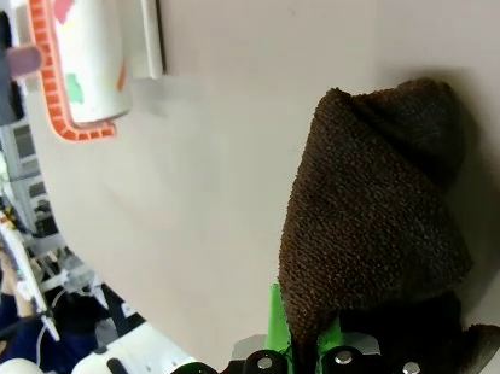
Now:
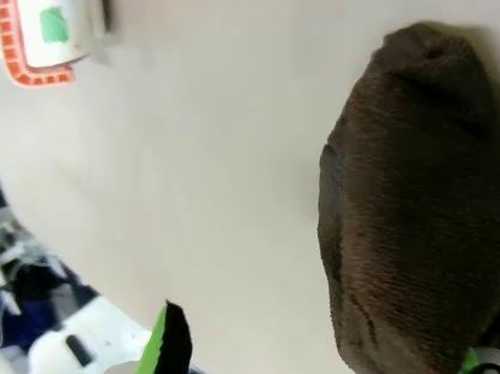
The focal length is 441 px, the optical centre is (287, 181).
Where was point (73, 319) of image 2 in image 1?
[115, 343]
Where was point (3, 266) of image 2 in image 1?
[45, 292]
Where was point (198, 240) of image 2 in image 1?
[241, 268]
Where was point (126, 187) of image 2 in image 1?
[175, 217]
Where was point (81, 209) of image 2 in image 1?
[131, 237]
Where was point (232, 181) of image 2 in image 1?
[273, 213]
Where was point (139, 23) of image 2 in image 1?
[192, 68]
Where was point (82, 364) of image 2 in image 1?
out of view
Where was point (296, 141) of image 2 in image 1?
hidden
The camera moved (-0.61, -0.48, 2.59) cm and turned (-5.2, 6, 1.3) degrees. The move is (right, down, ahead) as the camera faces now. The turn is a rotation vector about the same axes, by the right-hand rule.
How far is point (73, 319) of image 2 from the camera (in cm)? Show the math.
Same point in image 1: (115, 343)
Lens distortion: too large to triangulate
Depth ≈ 62.7 cm
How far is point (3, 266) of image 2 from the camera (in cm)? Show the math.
Same point in image 1: (45, 292)
Lens distortion: too large to triangulate
Depth ≈ 184.6 cm
